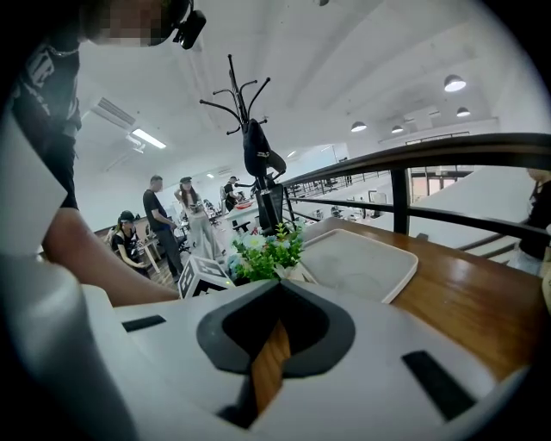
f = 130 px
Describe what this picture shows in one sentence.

A fisheye view from a gripper shows a wooden surface with a leafy green plant and a pale tray beside a dark railing, with several people in a bright white room behind.

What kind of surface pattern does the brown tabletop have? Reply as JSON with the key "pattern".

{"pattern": "wood grain"}

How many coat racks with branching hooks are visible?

Just one

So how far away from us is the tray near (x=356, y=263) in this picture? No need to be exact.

29 centimeters

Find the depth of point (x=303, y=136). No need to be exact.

388 centimeters

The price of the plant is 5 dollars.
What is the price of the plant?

5 dollars

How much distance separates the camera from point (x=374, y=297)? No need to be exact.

19 centimeters

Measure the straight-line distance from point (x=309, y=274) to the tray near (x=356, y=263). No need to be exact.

13 centimeters

